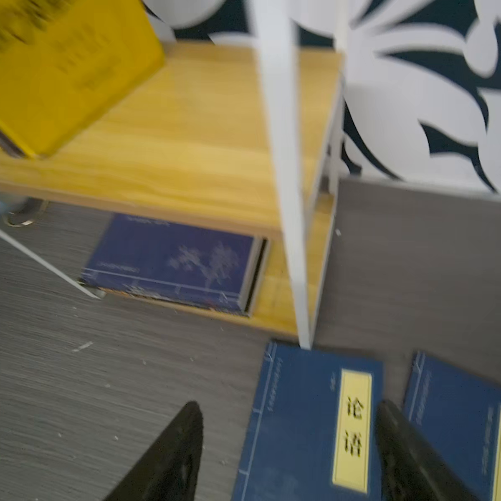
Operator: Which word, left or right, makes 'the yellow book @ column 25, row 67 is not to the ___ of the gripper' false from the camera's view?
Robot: Left
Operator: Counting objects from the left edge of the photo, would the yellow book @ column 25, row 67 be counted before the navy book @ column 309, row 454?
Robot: Yes
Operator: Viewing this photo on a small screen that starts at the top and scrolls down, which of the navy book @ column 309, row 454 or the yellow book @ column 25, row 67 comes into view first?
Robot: The yellow book
